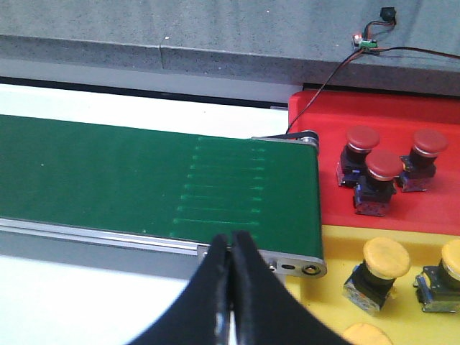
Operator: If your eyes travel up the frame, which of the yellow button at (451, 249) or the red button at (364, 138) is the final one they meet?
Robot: the red button
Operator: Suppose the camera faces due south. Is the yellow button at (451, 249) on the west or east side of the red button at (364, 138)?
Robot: west
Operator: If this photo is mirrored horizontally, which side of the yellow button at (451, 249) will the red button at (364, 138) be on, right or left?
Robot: right
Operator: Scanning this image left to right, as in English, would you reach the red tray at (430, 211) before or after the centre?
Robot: after
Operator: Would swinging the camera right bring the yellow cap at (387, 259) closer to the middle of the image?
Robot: yes
